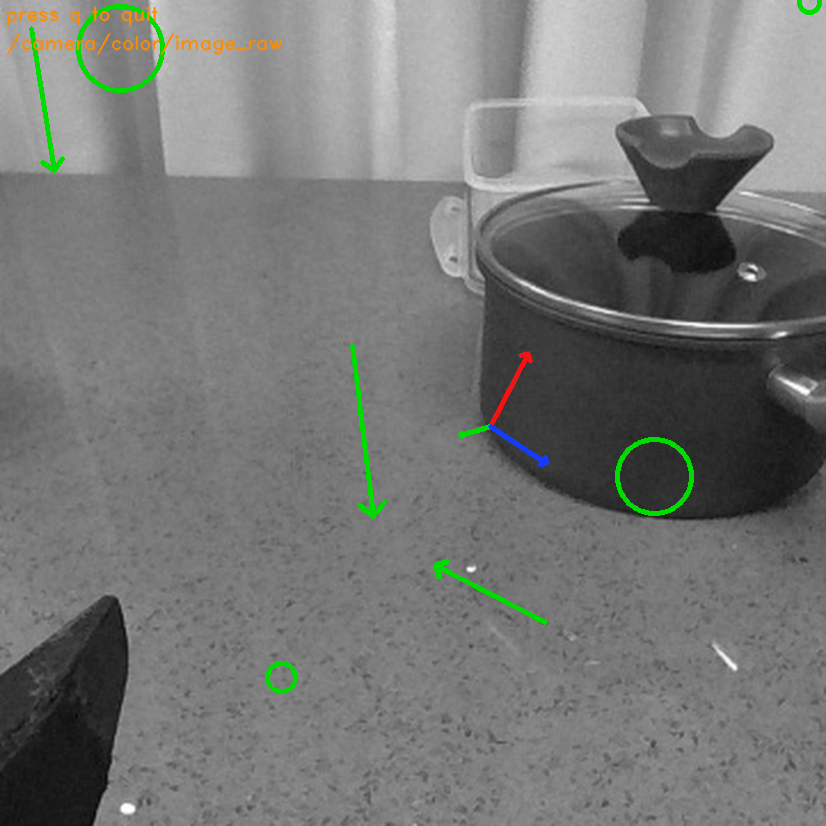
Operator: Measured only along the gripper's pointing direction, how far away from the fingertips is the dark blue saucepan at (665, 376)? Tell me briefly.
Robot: 22.0 centimetres.
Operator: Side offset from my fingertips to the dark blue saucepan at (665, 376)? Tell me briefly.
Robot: Roughly 8.5 centimetres right for the dark blue saucepan at (665, 376).
